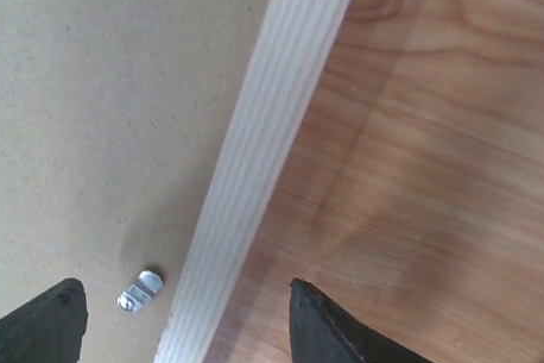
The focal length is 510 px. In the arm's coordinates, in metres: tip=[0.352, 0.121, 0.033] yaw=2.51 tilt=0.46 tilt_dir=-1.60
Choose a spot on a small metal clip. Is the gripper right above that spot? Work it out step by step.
Small metal clip: at (138, 295)
Going straight down, the gripper lands at: (195, 265)
Gap right in the picture ≈ -0.022 m
Gap up in the picture ≈ -0.019 m
Picture right, in the arm's axes = (cos(yaw), sin(yaw)) = (cos(2.51), sin(2.51)) = (-0.807, 0.590)
Picture up, in the arm's axes = (-sin(yaw), cos(yaw)) = (-0.590, -0.807)
Move = gap right × picture right + gap up × picture up = -0.022 × (-0.807, 0.590) + (-0.019) × (-0.590, -0.807) = (0.029, 0.002) m
Goal = tip + move = (0.352, 0.121) + (0.029, 0.002) = (0.381, 0.123) m
Distance to move = √(0.029² + 0.002²) = 0.029 m
Lined up (within 0.02 m)? 0.029 ≥ 0.02, so no
